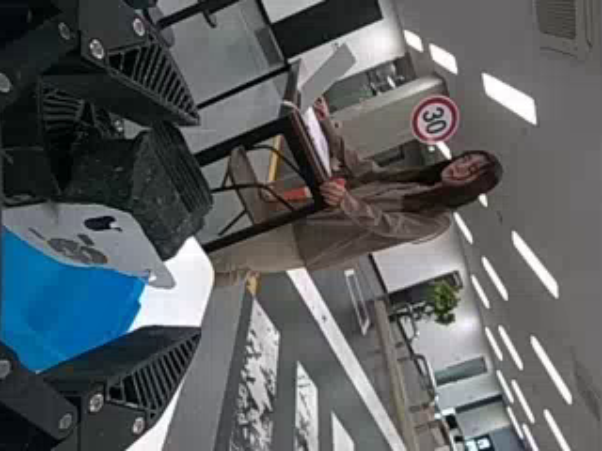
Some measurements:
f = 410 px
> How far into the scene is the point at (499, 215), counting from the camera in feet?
20.4 feet
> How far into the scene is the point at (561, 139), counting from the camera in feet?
11.9 feet
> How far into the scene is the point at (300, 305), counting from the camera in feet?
12.9 feet
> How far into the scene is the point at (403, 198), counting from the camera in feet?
5.2 feet
